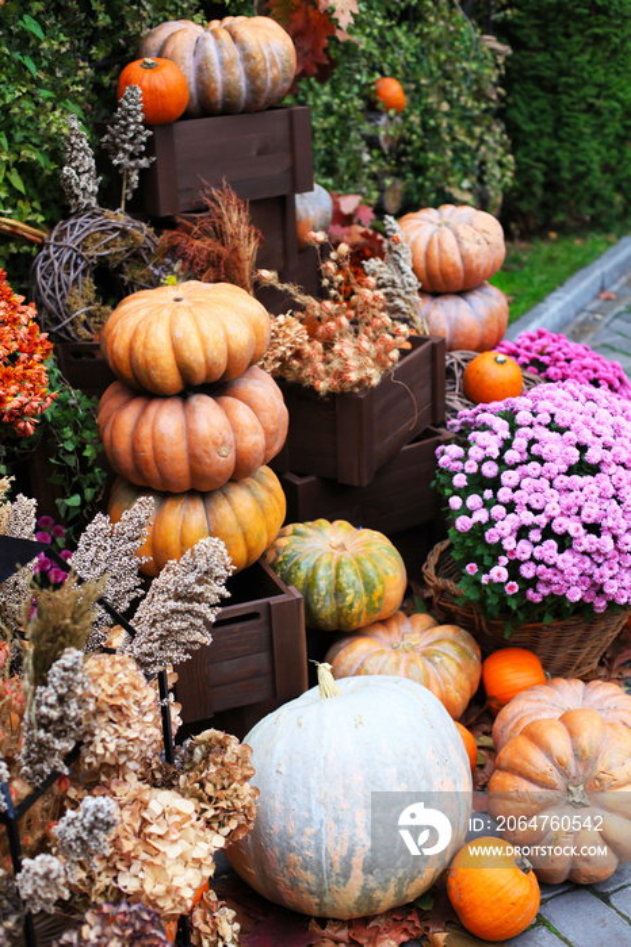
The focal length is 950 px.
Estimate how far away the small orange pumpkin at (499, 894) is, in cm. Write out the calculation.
Endpoints: (493, 837), (493, 940)
True span: about 26.5 cm
Span in the image = 940 - 837 = 103 px
Distance from the camera = focal length * true span / span in the image = 950 * 26.5 / 103 = 244.4 cm
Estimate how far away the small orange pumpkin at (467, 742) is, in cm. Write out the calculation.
Endpoints: (454, 720), (472, 771)
True span: about 17.2 cm
Span in the image = sqrt((472 - 454)^2 + (771 - 720)^2) = 54 px
Distance from the camera = focal length * true span / span in the image = 950 * 17.2 / 54 = 302.6 cm
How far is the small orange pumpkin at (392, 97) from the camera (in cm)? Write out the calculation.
Endpoints: (389, 76), (389, 110)
True span: about 22.4 cm
Span in the image = 110 - 76 = 34 px
Distance from the camera = focal length * true span / span in the image = 950 * 22.4 / 34 = 625.9 cm
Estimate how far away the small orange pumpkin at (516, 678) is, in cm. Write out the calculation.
Endpoints: (486, 696), (540, 661)
True span: about 22.4 cm
Span in the image = sqrt((540 - 486)^2 + (696 - 661)^2) = 64 px
Distance from the camera = focal length * true span / span in the image = 950 * 22.4 / 64 = 332.5 cm
